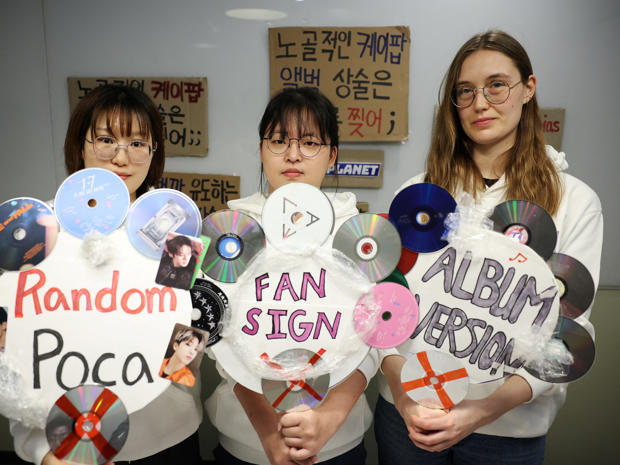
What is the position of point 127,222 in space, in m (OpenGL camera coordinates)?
(-0.29, 0.02, -0.64)

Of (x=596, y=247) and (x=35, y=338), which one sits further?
(x=596, y=247)

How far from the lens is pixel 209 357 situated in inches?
55.3

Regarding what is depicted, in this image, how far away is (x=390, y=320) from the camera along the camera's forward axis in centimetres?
68

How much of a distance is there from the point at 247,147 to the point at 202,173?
7.9 inches

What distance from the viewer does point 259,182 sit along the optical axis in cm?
157

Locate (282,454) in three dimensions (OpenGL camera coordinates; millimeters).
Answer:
(-49, -389, -724)

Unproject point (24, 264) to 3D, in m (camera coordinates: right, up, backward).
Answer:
(-0.44, -0.05, -0.62)

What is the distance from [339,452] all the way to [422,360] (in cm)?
37

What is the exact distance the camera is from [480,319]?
0.70m

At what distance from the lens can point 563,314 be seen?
0.71 metres

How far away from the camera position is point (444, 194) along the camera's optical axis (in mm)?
688

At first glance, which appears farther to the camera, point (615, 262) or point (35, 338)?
point (615, 262)

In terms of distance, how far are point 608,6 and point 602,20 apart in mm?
49

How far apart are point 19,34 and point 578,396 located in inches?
99.8

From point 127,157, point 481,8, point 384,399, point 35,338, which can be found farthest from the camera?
point 481,8

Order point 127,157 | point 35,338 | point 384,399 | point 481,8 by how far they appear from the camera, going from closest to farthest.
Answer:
point 35,338, point 127,157, point 384,399, point 481,8

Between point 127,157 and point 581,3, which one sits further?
point 581,3

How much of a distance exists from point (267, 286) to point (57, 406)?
1.18 ft

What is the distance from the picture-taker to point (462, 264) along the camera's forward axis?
0.69 m

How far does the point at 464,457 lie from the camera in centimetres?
92

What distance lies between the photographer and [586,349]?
2.31 feet

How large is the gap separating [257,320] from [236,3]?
129 cm
